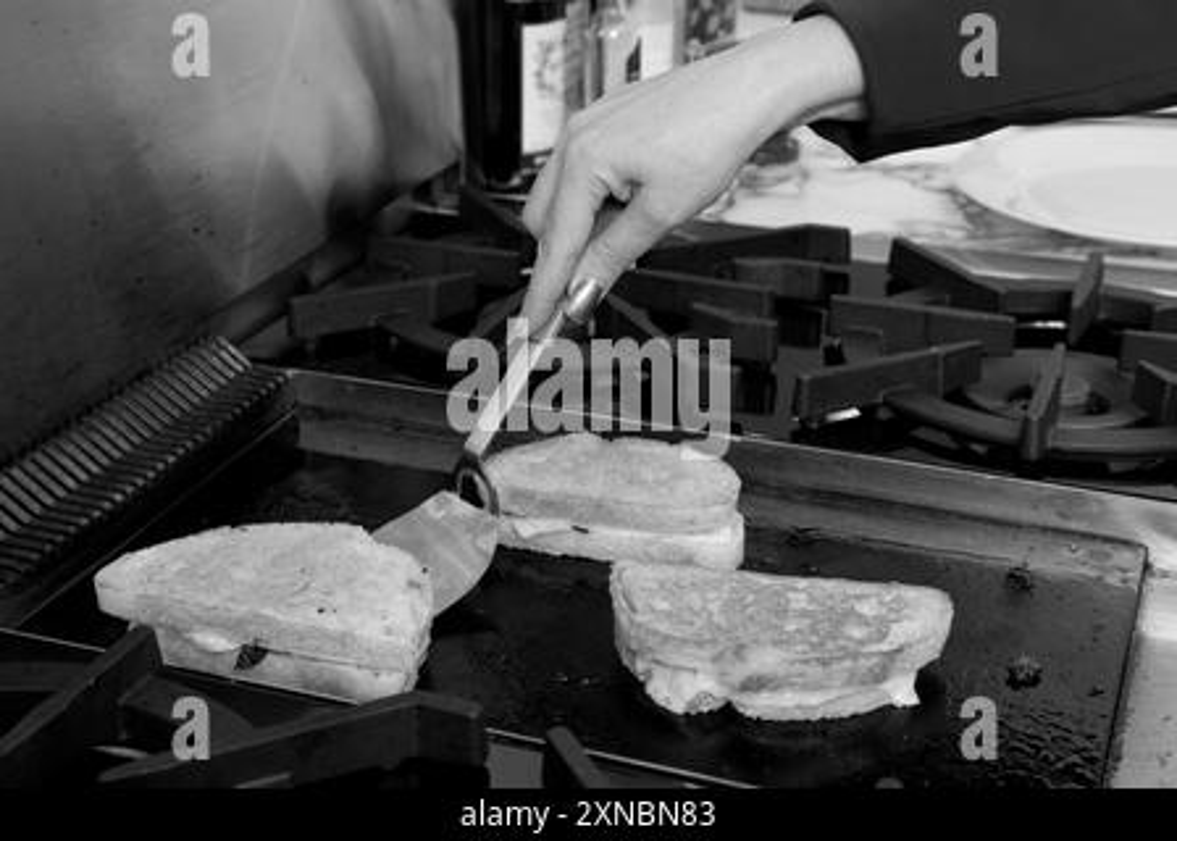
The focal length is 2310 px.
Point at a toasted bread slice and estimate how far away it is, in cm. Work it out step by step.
Position in the image: (773, 639)
Opposite edges: (618, 632), (941, 647)
Size in pixels = √((941 - 618)² + (647 - 632)²) = 323 px
Actual size ≈ 12.2 cm
Distance from the camera = focal length · actual size / size in pixels = 2310 · 12.2 / 323 = 87.3 cm
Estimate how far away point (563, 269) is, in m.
0.951
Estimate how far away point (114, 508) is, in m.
0.962
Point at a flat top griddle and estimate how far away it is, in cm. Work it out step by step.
Position in the image: (610, 713)
Opposite edges: (43, 611), (1115, 697)
Size in pixels = √((1115 - 43)² + (697 - 611)²) = 1075 px
Actual size ≈ 42.0 cm
Distance from the camera = focal length · actual size / size in pixels = 2310 · 42.0 / 1075 = 90.3 cm
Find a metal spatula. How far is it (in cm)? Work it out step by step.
Position in the image: (450, 513)
Opposite edges: (434, 613), (579, 282)
Size in pixels = √((579 - 434)² + (613 - 282)²) = 361 px
Actual size ≈ 14.9 cm
Distance from the camera = focal length · actual size / size in pixels = 2310 · 14.9 / 361 = 95.3 cm
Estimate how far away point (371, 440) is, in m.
1.061
